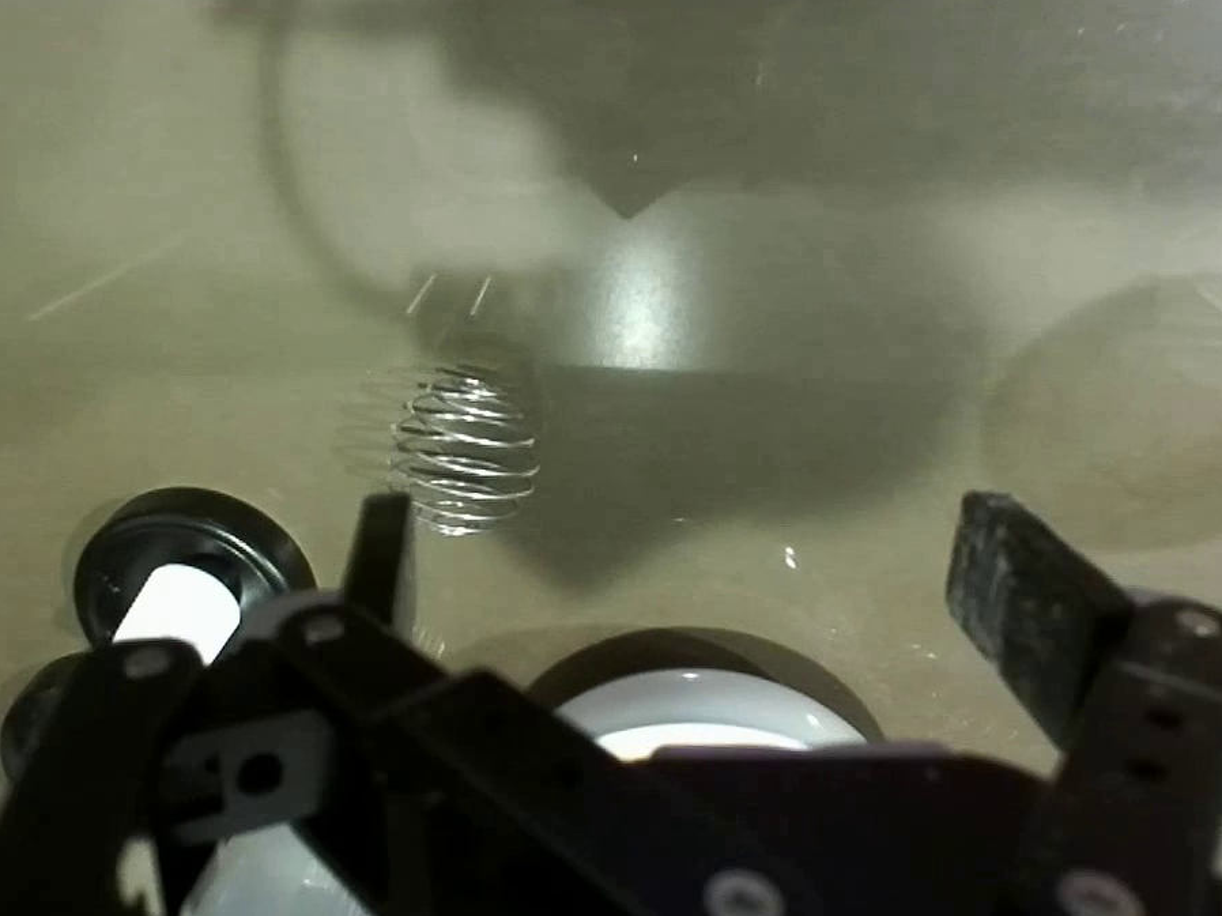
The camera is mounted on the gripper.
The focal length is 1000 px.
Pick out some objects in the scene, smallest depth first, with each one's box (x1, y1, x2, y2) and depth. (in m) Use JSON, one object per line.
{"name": "white bowl", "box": [559, 668, 864, 761], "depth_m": 0.335}
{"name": "white plastic object", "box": [112, 563, 241, 663], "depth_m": 0.356}
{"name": "metal wire whisk ball", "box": [389, 365, 539, 536], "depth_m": 0.367}

